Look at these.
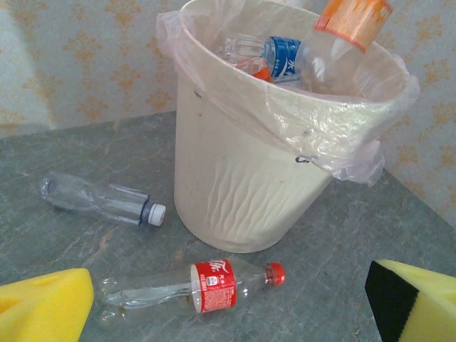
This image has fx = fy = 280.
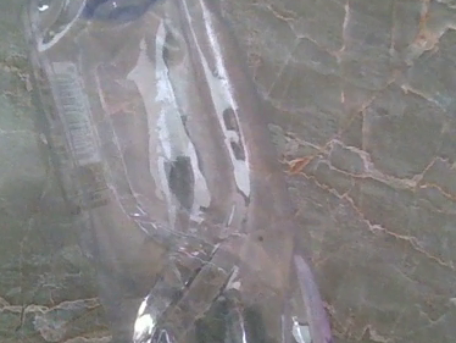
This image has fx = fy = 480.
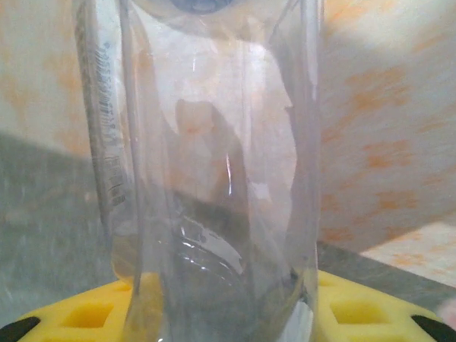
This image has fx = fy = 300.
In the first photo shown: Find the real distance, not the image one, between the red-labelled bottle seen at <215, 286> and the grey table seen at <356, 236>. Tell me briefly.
Somewhere around 31.8 centimetres.
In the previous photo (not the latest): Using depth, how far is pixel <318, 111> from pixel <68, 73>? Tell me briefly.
Somewhere around 9.8 centimetres.
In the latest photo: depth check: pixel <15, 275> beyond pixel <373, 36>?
yes
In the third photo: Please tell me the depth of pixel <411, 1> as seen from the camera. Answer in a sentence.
Its depth is about 21.4 centimetres.
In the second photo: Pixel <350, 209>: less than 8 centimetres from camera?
no
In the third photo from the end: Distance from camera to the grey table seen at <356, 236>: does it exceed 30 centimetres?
yes
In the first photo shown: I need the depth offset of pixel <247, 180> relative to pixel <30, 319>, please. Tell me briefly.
Looks like 23.7 centimetres.
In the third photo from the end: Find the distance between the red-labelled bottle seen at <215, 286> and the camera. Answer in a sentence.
It's roughly 34.4 centimetres from the lens.
